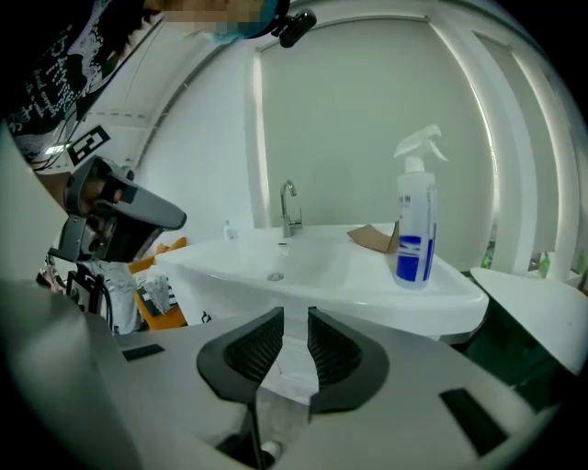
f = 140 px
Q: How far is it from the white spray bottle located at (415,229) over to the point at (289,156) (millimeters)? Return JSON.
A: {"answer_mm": 881}
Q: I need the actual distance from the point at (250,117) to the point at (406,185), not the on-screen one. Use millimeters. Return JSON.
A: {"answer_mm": 1044}
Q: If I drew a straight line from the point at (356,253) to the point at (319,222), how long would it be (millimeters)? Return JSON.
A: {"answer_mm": 496}
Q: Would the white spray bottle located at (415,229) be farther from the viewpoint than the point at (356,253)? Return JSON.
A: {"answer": false}
